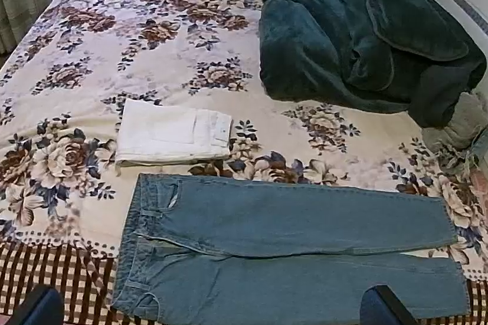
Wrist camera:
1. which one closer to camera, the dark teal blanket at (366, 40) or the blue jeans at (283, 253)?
blue jeans
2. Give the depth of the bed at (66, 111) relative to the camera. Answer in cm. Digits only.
108.5
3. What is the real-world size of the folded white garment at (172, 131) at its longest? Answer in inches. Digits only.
12.5
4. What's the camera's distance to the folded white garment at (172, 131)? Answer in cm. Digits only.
99.8
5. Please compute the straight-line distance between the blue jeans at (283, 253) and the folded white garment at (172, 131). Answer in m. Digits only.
0.456
